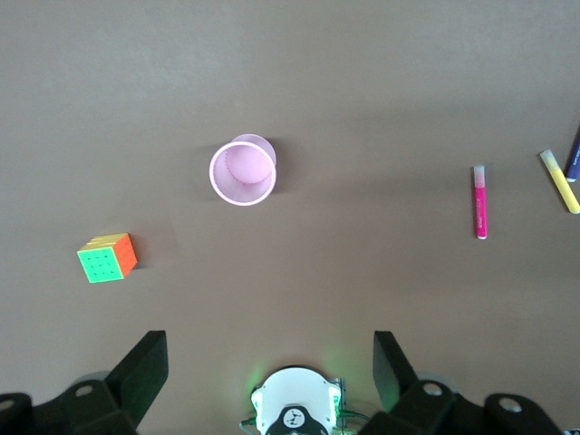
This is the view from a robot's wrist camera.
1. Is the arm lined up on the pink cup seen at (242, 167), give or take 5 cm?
No
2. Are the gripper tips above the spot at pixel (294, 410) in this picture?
Yes.
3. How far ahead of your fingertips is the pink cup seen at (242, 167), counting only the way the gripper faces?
Roughly 40.0 cm ahead of the tips.
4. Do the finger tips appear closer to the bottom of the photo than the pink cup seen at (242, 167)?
Yes.
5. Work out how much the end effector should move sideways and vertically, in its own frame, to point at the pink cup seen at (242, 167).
Move 6.9 cm to the left and 11.3 cm up.
